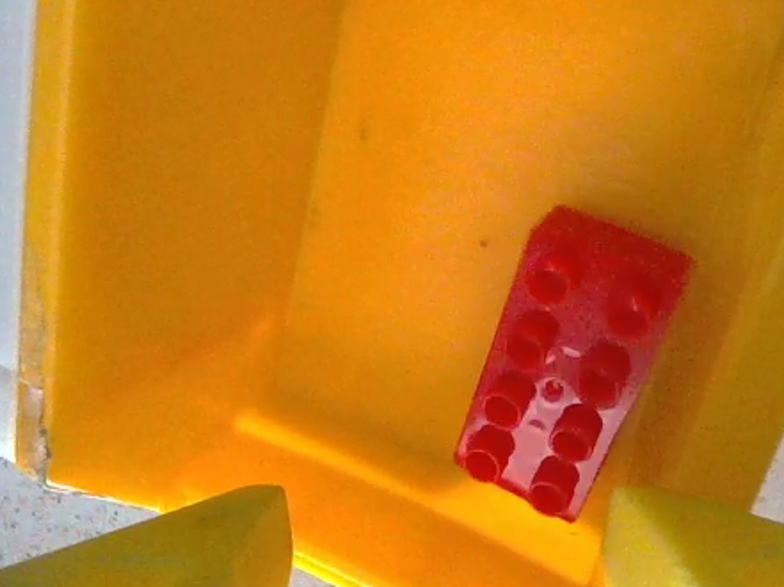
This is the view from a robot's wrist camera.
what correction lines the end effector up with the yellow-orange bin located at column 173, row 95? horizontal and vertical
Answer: left: 50 mm, up: 43 mm
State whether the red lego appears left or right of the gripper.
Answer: right
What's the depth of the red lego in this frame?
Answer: 142 mm
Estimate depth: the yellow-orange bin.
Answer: 127 mm
